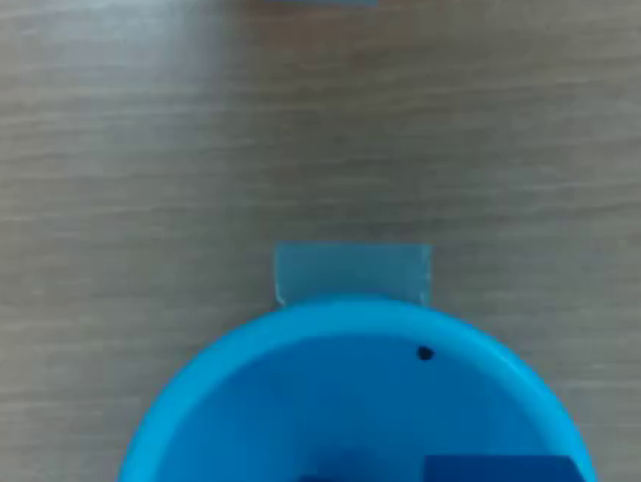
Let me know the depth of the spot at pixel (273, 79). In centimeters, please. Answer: 25.2
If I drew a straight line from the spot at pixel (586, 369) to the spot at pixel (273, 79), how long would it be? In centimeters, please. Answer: 11.9
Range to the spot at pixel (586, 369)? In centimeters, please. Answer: 25.7
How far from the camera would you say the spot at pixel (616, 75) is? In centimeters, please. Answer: 25.1
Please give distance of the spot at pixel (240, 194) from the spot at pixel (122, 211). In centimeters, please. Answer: 3.3
